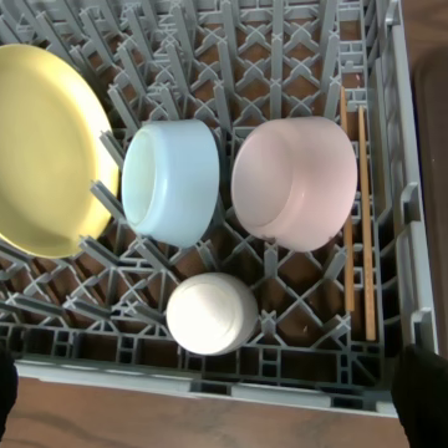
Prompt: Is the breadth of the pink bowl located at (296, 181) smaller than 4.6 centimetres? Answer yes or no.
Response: no

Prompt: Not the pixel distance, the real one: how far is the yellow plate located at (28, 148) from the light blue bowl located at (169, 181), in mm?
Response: Roughly 140 millimetres in a straight line.

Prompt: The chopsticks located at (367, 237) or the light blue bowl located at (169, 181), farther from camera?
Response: Looks like the chopsticks.

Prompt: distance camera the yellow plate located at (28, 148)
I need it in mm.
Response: Its depth is about 358 millimetres.

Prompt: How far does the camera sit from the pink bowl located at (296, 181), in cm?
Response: 29.6 centimetres.

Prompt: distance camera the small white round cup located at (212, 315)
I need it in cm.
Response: It's roughly 29.1 centimetres from the lens.

